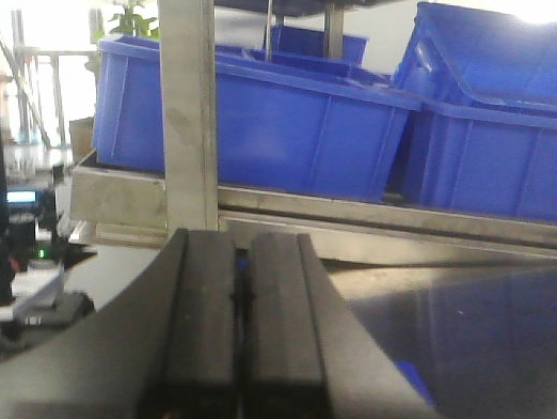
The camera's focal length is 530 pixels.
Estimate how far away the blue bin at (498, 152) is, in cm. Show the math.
Actual size ≈ 14.6 cm
Opposite edges: (491, 212), (504, 112)
Size in pixels = sqrt((504 - 491)^2 + (212 - 112)^2) = 101 px
Distance = focal length * actual size / size in pixels = 530 * 14.6 / 101 = 76.6 cm
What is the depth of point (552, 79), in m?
1.04
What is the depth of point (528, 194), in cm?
75.6
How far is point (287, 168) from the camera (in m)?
0.76
